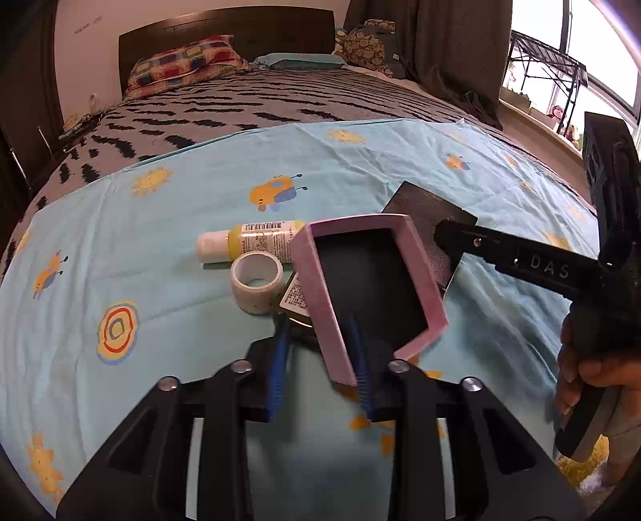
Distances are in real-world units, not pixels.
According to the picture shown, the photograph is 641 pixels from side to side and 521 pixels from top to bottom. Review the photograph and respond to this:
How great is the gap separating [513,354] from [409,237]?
0.399 feet

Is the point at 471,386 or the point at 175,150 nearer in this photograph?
the point at 471,386

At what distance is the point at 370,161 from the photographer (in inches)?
11.42

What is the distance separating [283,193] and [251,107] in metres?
0.390

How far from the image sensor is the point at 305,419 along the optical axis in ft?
0.360

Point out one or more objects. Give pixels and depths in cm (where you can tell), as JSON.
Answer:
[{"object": "tape roll", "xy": [257, 281]}, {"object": "zebra-pattern blanket", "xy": [281, 100], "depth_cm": 51.3}, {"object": "blue cartoon-print sheet", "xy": [160, 281], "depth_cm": 16.0}, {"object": "yellow bottle", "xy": [248, 241], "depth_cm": 16.3}, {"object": "rack", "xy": [555, 77]}, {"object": "open pink box", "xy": [373, 281], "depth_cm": 13.5}]

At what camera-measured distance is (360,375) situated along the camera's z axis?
0.249ft

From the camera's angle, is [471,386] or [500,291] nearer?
[471,386]

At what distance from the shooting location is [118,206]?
221 millimetres

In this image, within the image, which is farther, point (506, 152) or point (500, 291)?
point (506, 152)

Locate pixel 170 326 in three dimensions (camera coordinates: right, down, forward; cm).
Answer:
(-9.9, 4.5, 13.7)

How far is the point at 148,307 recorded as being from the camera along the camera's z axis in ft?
0.470

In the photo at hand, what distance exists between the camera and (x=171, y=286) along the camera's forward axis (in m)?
0.158

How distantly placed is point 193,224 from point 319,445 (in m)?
0.200

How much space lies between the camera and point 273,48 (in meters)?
1.162

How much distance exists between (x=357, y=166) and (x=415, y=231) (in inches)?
6.40

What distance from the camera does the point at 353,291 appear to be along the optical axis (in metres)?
0.129

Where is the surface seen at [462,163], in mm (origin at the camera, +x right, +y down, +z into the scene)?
(230, -154, 333)
